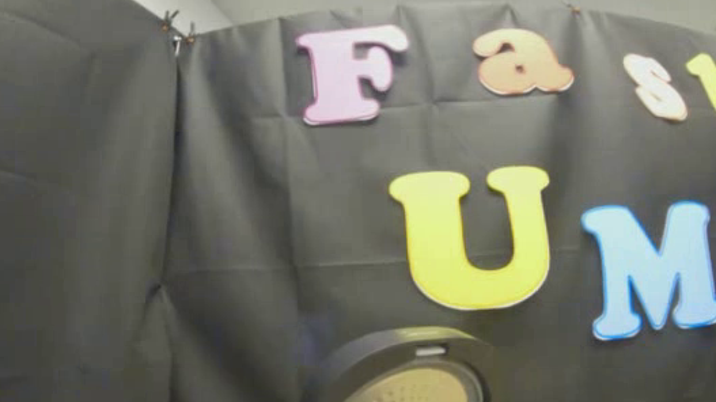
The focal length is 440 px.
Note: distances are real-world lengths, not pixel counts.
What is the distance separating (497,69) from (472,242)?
1.737ft

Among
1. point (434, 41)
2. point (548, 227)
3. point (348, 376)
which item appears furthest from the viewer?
point (434, 41)

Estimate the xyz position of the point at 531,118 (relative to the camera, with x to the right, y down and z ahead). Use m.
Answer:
(0.429, -0.237, 0.991)

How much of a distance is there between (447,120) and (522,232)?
343 mm

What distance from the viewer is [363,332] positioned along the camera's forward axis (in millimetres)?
836

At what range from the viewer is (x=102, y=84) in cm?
87.6

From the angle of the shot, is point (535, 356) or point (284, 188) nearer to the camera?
point (535, 356)

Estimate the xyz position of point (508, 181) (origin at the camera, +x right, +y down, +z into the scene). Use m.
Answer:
(0.332, -0.058, 0.917)

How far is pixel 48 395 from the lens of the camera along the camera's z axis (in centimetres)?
52.4

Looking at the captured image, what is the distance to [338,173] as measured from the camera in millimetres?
978

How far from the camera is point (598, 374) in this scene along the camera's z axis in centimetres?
76.2

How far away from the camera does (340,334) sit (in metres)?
0.838

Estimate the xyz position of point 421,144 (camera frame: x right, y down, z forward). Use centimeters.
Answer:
(15.0, -14.9, 99.2)

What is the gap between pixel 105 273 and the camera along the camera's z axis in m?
0.741

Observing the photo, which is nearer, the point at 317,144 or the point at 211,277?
the point at 211,277

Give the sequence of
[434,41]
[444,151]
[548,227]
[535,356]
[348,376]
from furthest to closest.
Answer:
[434,41] → [444,151] → [548,227] → [535,356] → [348,376]

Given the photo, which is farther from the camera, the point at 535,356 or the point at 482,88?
the point at 482,88

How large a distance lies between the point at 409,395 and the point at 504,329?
0.501 m

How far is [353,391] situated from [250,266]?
1.953 ft

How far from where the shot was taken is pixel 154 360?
78.3 cm

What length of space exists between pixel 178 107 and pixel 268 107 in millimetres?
261

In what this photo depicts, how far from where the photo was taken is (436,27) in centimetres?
114.5

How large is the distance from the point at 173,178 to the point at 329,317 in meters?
0.551
